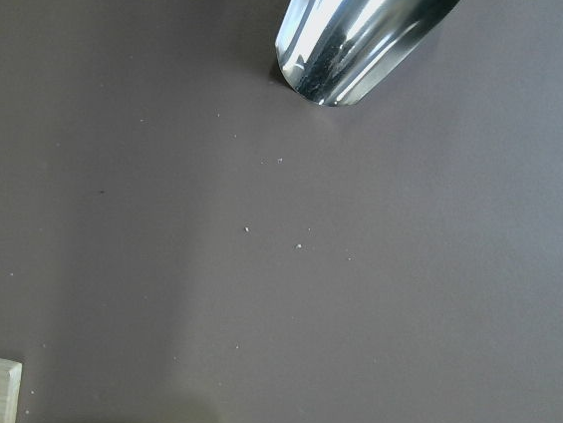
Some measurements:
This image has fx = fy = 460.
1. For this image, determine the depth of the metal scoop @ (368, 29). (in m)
roughly 0.304 m
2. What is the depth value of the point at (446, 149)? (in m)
roughly 0.336 m
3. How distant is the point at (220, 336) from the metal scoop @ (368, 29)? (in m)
roughly 0.238 m
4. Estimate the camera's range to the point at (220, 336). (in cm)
roughly 34.0 cm
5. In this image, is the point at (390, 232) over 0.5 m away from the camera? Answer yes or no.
no
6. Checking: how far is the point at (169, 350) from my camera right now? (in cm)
roughly 34.0 cm
